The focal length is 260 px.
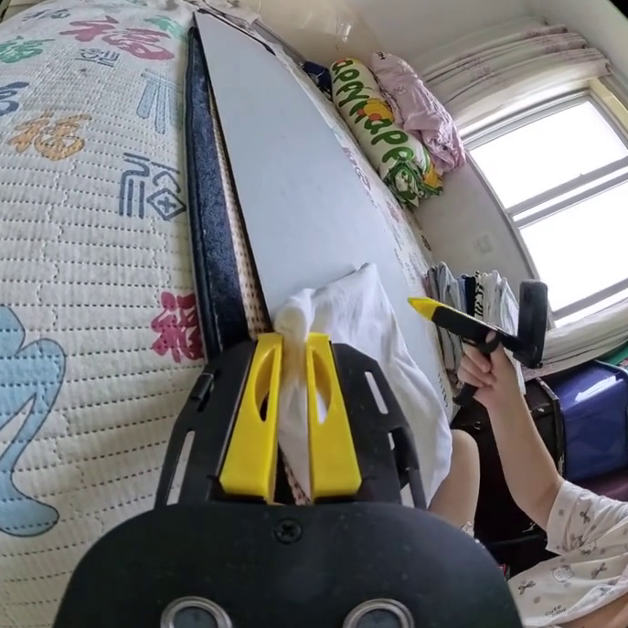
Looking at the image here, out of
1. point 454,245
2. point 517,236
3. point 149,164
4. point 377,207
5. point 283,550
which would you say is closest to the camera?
point 283,550

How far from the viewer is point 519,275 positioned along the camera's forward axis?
5.370 feet

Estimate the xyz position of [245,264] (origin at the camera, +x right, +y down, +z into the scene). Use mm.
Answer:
(-77, -56, 280)

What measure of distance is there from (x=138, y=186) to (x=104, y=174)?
4.0cm

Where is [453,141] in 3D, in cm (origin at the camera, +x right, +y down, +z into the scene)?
(107.7, -131.5, 154.6)

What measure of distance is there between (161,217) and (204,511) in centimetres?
26.4

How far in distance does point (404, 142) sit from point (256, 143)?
1.549 meters

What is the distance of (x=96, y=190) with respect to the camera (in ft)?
0.561

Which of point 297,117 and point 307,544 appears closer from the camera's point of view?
point 307,544

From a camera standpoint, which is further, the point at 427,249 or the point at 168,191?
the point at 427,249

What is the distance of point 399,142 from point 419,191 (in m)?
0.560

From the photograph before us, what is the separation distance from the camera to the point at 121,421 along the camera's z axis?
0.141m

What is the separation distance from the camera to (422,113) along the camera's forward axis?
4.574ft

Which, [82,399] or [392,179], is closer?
[82,399]

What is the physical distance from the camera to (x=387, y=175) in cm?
165.7

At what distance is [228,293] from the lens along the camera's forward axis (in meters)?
0.247

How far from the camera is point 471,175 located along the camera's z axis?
5.946 ft

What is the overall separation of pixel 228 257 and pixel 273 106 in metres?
0.580

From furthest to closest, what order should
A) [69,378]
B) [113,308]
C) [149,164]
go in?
[149,164] > [113,308] > [69,378]

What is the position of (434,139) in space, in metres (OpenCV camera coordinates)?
(0.878, -1.251, 1.495)

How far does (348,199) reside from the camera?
0.646 meters

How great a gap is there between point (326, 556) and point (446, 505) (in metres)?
0.833

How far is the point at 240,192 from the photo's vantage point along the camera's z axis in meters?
0.310
